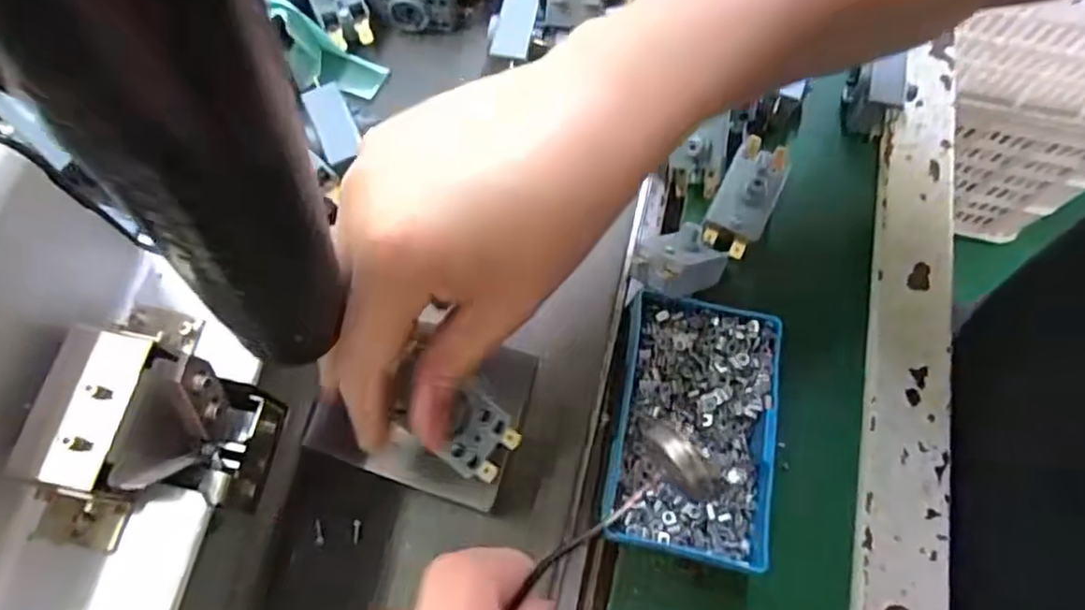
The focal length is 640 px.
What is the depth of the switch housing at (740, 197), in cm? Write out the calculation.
Opposite edges: (783, 145), (728, 256)
Physical size ≈ 6.3 cm
Size in the image = √((783 − 728)² + (256 − 145)²) = 124 px
Depth = focal length × physical size / size in the image = 640 × 6.3 / 124 = 32.5 cm
